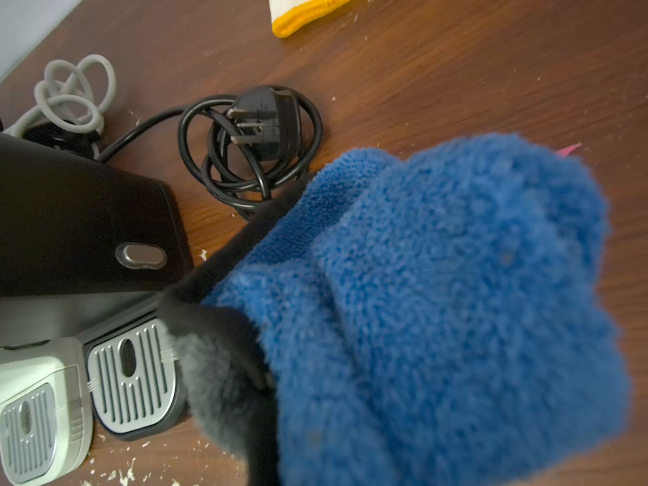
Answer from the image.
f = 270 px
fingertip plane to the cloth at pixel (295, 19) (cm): 19.4
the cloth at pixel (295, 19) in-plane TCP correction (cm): 2.0 to the left / 13.9 up
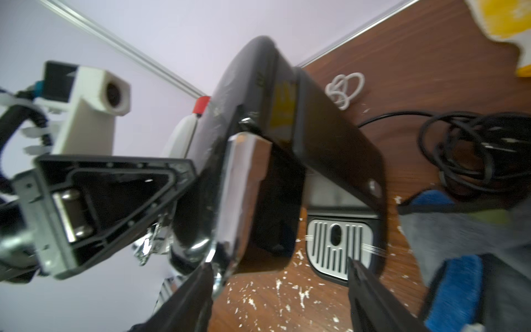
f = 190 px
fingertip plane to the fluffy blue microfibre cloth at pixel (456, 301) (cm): 3.6
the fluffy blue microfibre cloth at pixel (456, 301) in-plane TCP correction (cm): 16.1 to the right / 8.5 down
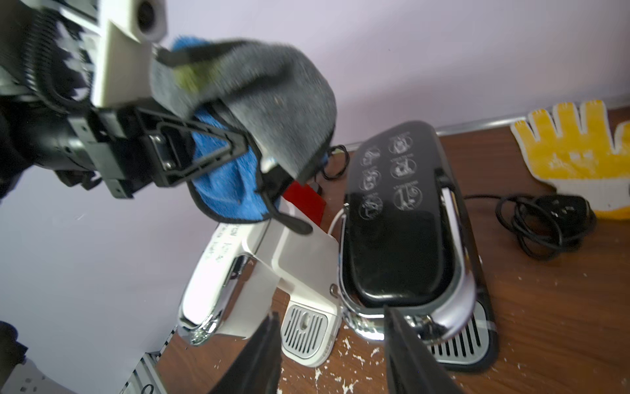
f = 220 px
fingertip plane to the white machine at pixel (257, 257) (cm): 15.5
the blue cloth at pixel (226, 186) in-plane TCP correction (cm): 9.5 to the left / 0.3 up
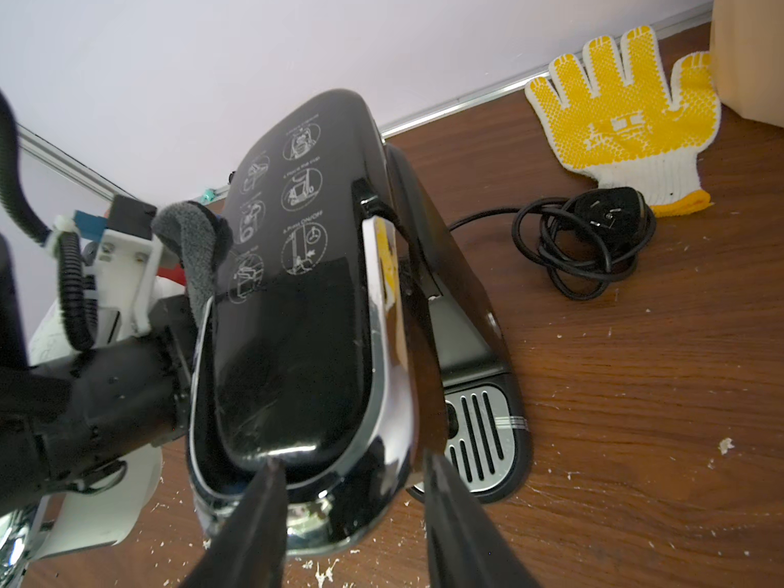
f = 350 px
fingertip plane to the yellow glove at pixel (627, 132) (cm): 28.6
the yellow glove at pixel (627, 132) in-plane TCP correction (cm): 26.3 to the right / 6.0 up
